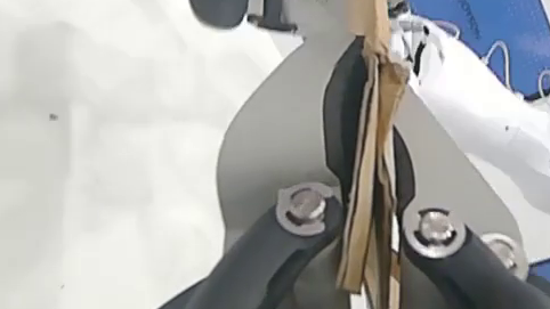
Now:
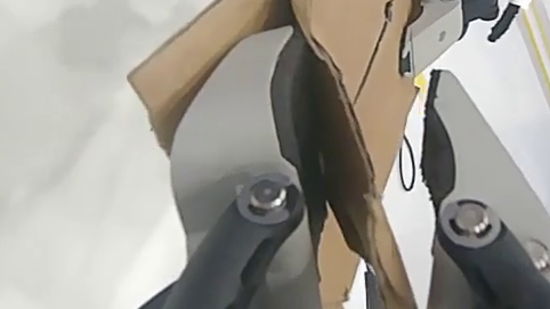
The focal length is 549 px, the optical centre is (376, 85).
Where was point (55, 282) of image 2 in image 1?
out of view
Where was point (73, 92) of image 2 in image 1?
out of view
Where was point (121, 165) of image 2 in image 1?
out of view
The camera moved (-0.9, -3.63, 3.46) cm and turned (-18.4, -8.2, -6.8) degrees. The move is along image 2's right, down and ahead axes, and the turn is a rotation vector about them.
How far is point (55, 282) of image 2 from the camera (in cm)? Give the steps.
In image 1: out of view, so can't triangulate
Estimated depth ≈ 25.3 cm
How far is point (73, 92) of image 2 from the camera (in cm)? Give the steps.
In image 1: out of view, so can't triangulate
Estimated depth ≈ 27.7 cm
